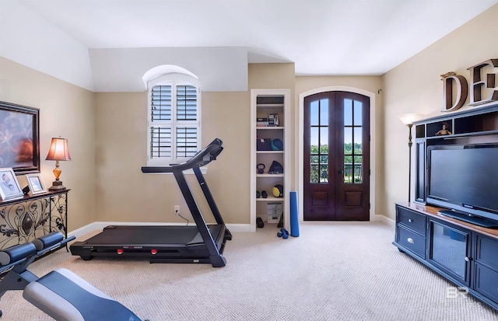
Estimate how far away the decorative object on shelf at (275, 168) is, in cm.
364.6
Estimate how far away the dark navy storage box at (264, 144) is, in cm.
367.6
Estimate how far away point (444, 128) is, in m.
2.57
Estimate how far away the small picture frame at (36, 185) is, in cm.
248.4
